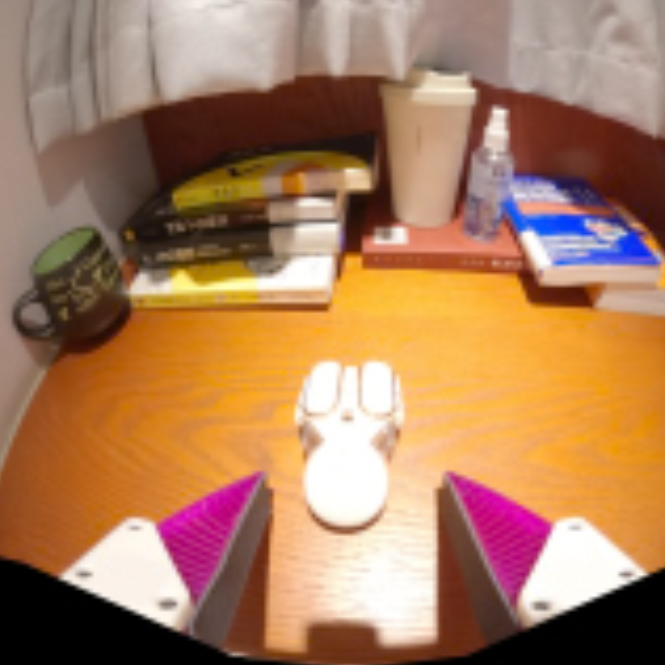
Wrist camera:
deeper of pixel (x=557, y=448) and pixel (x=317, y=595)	pixel (x=557, y=448)
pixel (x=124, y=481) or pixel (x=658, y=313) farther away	pixel (x=658, y=313)
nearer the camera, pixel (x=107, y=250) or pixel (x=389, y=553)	pixel (x=389, y=553)
